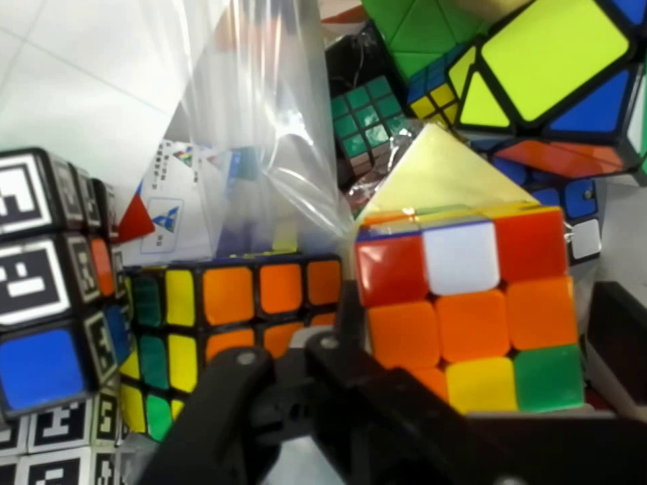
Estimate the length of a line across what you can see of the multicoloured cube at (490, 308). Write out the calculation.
True size ~ 5.3 cm
Endpoints: (368, 322), (572, 300)
Size in pixels = sqrt((572 - 368)**2 + (322 - 300)**2) = 205 px
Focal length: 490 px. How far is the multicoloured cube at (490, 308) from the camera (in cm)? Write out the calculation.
Distance from the camera = focal length * true size / size in pixels = 490 * 5.3 / 205 = 12.7 cm
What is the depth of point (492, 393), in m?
0.131
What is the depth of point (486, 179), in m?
0.182
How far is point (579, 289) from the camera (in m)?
0.240
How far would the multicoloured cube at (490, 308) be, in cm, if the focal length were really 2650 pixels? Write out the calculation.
Distance from the camera = focal length * true size / size in pixels = 2650 * 5.3 / 205 = 68.5 cm
